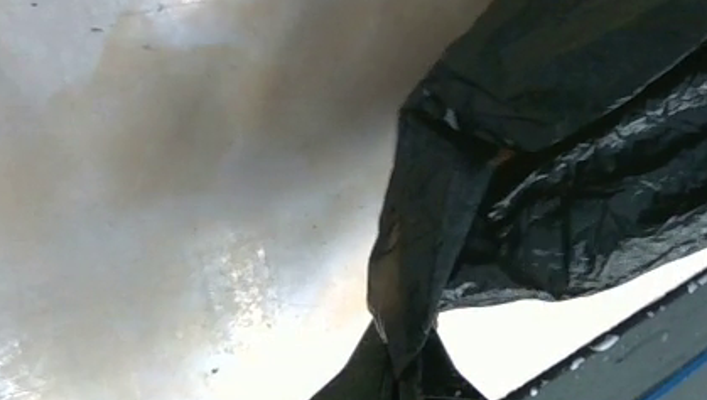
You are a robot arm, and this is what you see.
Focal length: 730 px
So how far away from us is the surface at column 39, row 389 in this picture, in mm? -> Its depth is about 142 millimeters.
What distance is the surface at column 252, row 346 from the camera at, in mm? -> That's 171 millimeters.
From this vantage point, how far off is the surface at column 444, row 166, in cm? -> 13.8 centimeters.
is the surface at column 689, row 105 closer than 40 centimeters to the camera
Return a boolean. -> True
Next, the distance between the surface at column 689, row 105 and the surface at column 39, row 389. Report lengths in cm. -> About 14.6 centimeters.
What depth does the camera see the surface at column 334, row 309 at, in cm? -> The depth is 18.2 centimeters.
